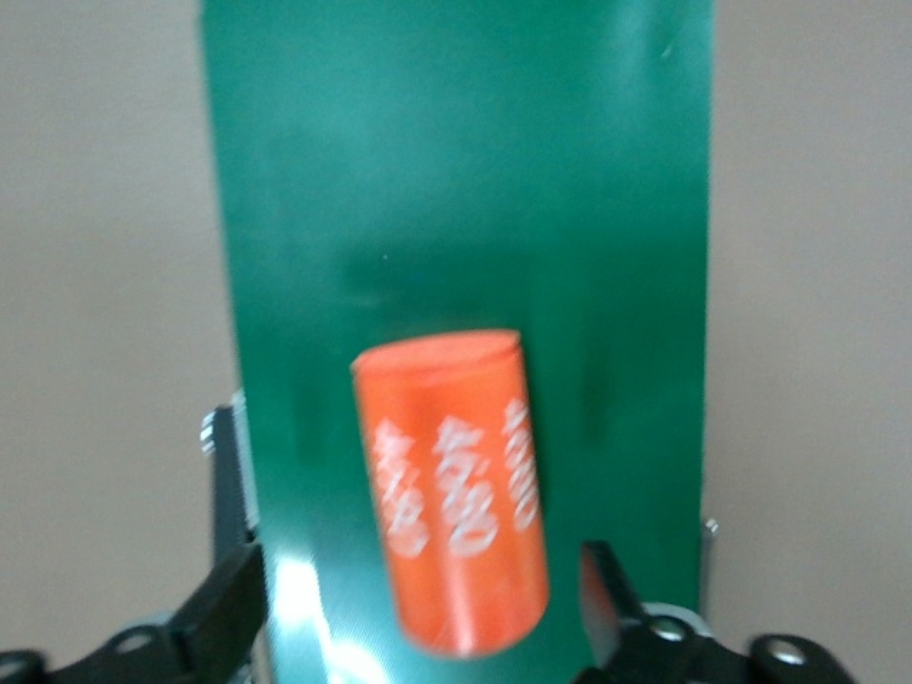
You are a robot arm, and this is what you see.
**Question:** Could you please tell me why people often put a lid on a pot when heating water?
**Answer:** A lid keeps the heat in, so the water boils faster.

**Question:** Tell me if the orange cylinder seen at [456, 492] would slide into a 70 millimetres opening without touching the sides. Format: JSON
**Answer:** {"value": true}

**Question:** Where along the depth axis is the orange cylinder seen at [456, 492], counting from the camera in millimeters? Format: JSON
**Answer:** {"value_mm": 148}

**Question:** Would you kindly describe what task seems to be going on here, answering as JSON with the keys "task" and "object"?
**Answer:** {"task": "reaching to pick up or having just put down an object", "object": "orange cylinder"}

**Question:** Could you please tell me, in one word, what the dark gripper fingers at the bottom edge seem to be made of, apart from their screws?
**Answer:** Plastic

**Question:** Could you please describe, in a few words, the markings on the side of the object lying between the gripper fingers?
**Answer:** Repeated white, blurry lettering

